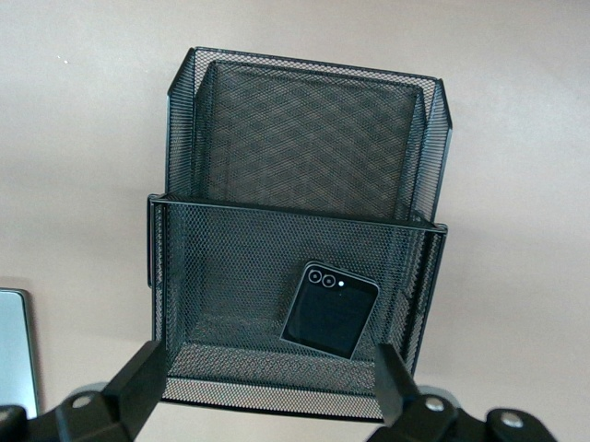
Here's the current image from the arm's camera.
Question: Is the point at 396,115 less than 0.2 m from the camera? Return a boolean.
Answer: False

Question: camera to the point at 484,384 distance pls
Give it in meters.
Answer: Around 0.512 m

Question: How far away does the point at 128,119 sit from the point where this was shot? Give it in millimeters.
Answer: Around 423 mm

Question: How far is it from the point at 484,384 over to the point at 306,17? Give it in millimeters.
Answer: Around 545 mm

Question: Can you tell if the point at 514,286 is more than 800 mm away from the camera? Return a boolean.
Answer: False

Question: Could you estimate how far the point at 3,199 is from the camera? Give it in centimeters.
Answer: Around 44.7 cm

